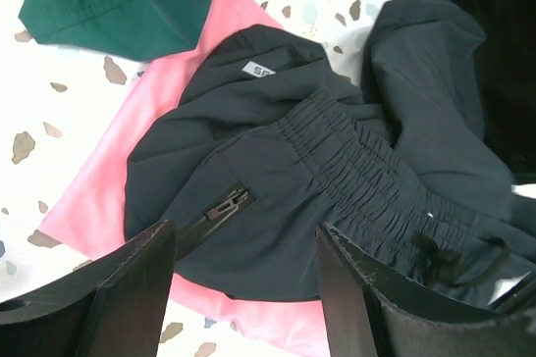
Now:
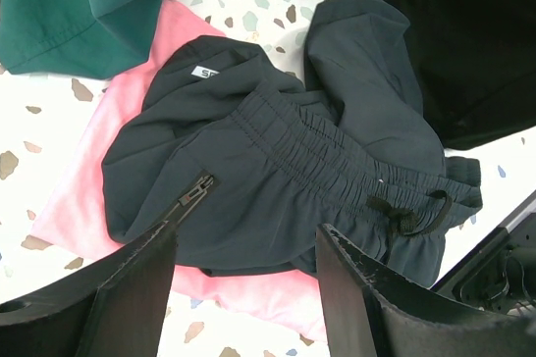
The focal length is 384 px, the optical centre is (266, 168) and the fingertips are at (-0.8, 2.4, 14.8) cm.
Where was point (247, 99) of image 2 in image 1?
[300, 107]
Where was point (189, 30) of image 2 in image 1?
[244, 17]
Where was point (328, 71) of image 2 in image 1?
[392, 83]
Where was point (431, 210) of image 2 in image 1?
[484, 258]
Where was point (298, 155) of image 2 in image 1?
[348, 178]
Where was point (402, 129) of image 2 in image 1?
[465, 161]
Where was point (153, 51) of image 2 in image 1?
[202, 37]
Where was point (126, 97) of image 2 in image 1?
[163, 86]
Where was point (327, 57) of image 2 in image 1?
[393, 67]
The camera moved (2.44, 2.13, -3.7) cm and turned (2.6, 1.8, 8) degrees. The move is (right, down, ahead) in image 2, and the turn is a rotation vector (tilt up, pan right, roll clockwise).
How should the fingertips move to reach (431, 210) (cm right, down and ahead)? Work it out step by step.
Match in image 1: (484, 258)
Lens distortion: small
Corrected for the turn = (484, 258) rotated by (-2.6, -1.8, -8) degrees = (482, 244)
Parallax in x = 482 - 431 = 51 px
Pixels from centre = 482 - 266 = 216 px
Depth = (focal length * move right - pixels from centre * move ahead) / parallax = (384 * 2.44 - 216 * (-3.7)) / 51 = (936.96 - (-799.2)) / 51 = 1736.16 / 51 = 34.0 cm
Right of the camera ≈ 14.8 cm
Down from the camera ≈ 3.8 cm
From the fingertips = (right, down, depth) - fingertips = (14.8, 3.8, 34.0) - (-0.8, 2.4, 14.8) = (15.6, 1.4, 19.2) cm
Between the fingers? no
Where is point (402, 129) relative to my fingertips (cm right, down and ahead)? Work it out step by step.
Match in image 1: (465, 161)
Lens distortion: small
Corrected for the turn = (465, 161) rotated by (-2.6, -1.8, -8) degrees = (448, 152)
Parallax in x = 448 - 402 = 46 px
Pixels from centre = 448 - 266 = 182 px
Depth = (focal length * move right - pixels from centre * move ahead) / parallax = (384 * 2.44 - 182 * (-3.7)) / 46 = (936.96 - (-673.4)) / 46 = 1610.36 / 46 = 35.0 cm
Right of the camera = (x - centre x) * depth / focal length = (402 - 266) * 35.0 / 384 = 12.4 cm
Down from the camera = (y - centre y) * depth / focal length = (129 - 168) * 35.0 / 384 = -3.6 cm
From the fingertips = (right, down, depth) - fingertips = (12.4, -3.6, 35.0) - (-0.8, 2.4, 14.8) = (13.2, -6.0, 20.2) cm
Between the fingers? no
